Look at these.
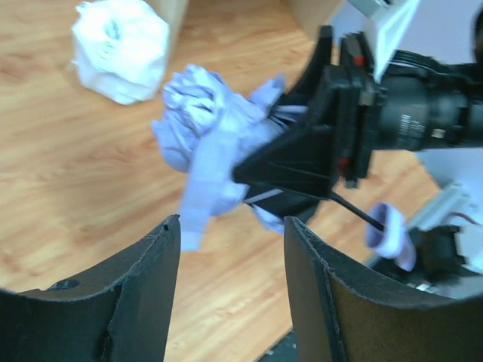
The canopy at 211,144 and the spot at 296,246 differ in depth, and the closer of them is the spot at 296,246.
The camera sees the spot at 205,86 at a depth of 22.7cm.
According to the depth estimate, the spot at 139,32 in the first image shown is 46.6cm from the camera.
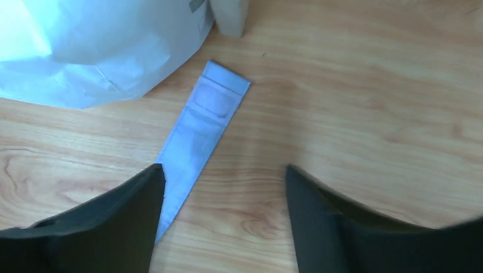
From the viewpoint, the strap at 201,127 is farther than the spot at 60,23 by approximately 10.6cm.
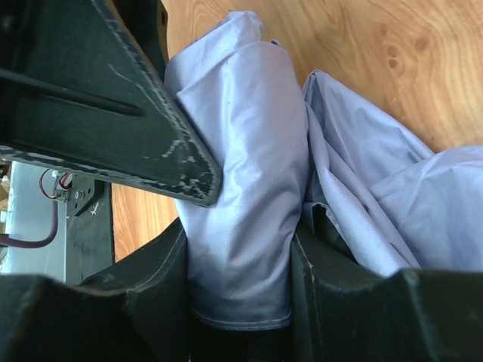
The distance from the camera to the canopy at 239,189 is 10.0cm.
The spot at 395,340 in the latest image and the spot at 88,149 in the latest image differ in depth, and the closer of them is the spot at 395,340 in the latest image.
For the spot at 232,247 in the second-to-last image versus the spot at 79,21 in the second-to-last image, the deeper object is the spot at 232,247 in the second-to-last image.
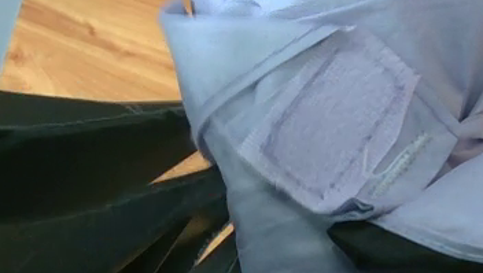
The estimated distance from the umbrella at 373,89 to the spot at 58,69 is 58.1cm.
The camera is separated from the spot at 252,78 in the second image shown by 18.2cm.
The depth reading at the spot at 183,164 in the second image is 18.6cm.
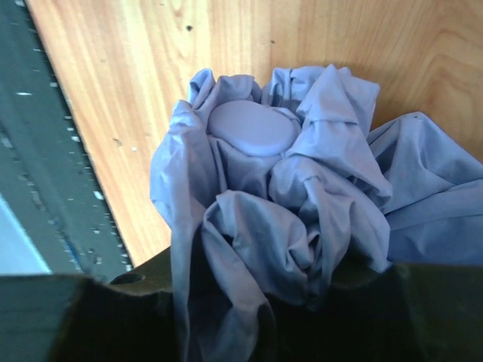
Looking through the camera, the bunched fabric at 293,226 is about 6.8cm away.
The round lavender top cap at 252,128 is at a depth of 8.1cm.
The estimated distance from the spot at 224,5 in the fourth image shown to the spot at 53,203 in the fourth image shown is 7.9cm.
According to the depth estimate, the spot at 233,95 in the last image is 8.8cm from the camera.
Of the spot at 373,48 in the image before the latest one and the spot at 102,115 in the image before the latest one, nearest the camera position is the spot at 373,48 in the image before the latest one.
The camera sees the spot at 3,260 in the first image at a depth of 38.7cm.
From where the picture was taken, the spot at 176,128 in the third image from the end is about 9.7cm away.
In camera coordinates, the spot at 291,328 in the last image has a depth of 6.8cm.
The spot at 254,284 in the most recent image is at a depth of 6.6cm.
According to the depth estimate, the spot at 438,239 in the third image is 10.2cm from the camera.
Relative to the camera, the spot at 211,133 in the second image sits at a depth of 18.4cm.
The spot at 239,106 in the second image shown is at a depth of 18.3cm.
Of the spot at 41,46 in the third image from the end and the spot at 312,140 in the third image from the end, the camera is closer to the spot at 41,46 in the third image from the end.
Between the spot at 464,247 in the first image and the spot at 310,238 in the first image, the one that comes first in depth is the spot at 310,238 in the first image.
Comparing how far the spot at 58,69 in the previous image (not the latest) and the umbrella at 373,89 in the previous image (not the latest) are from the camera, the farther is the spot at 58,69 in the previous image (not the latest).
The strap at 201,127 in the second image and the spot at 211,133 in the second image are 0.8cm apart.
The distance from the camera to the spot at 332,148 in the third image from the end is 12.7cm.
